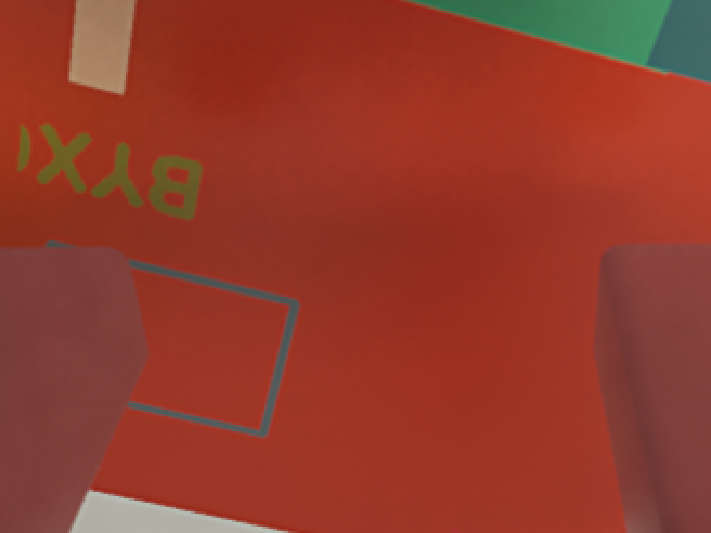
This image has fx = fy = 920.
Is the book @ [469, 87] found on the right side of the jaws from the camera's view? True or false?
True
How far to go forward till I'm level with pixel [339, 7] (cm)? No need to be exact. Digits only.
3
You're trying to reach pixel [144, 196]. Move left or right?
left
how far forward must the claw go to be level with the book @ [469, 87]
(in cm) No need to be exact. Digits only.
3
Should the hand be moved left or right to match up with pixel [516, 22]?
right
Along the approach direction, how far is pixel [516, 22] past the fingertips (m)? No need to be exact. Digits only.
0.03
